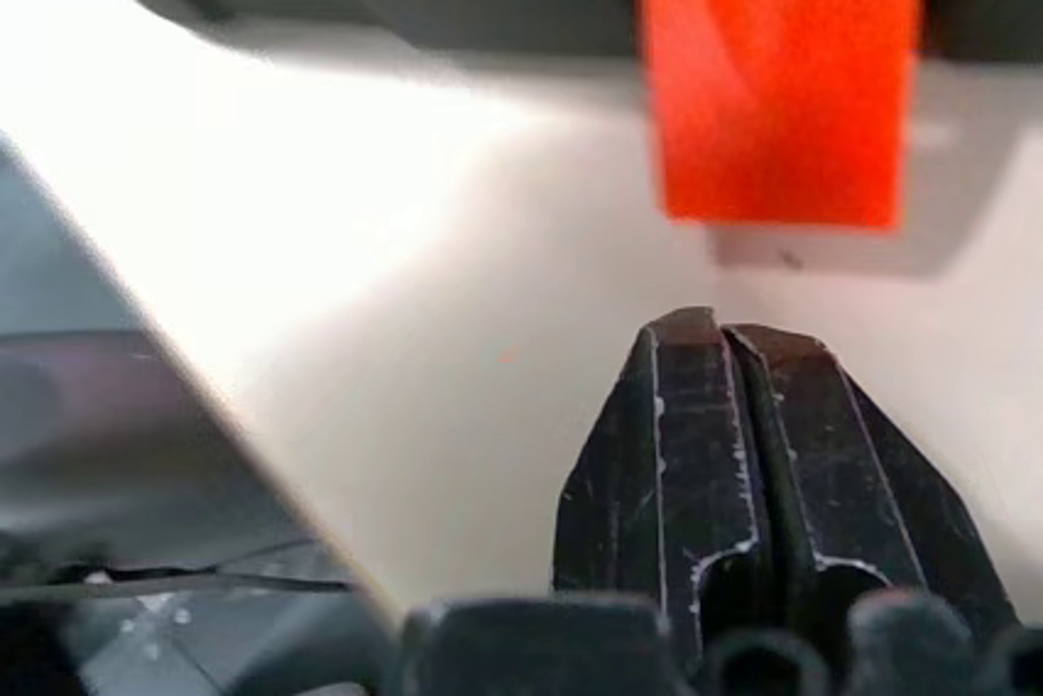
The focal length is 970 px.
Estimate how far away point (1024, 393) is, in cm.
10.8
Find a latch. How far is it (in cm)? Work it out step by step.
Pixel: (779, 30)
Opposite edges: (640, 31), (921, 31)
Size in pixels = 921 − 640 = 281 px
Actual size ≈ 2.5 cm
Distance from the camera = focal length × actual size / size in pixels = 970 × 2.5 / 281 = 8.6 cm
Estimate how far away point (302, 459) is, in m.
0.125
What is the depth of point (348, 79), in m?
0.148
